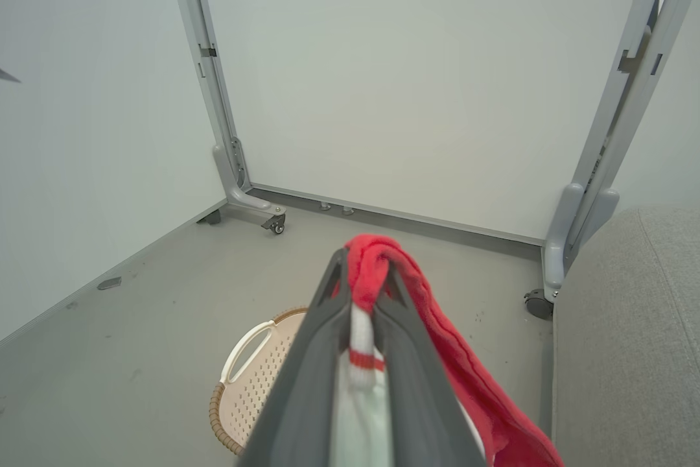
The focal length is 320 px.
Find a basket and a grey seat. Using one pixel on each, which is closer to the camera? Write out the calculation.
Basket: pixel (253, 383), depth ≈ 49.3 cm
Grey seat: pixel (660, 338), depth ≈ 27.5 cm
Compare the depths: 27.5 < 49.3
Closer: grey seat
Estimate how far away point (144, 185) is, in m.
0.780
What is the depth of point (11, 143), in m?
0.541
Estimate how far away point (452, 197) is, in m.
0.838
